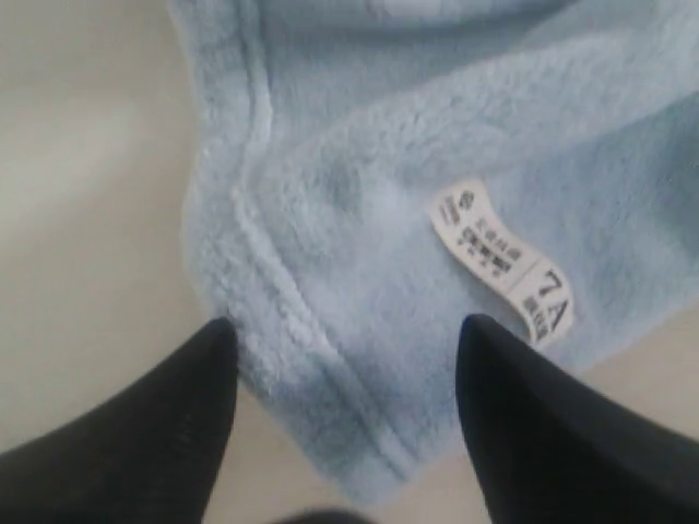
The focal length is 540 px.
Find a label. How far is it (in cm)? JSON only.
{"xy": [535, 286], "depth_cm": 16.6}
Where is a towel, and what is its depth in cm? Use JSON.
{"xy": [345, 109], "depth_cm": 16.3}
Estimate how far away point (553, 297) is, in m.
0.166
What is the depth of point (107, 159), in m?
0.163
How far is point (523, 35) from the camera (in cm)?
16.2
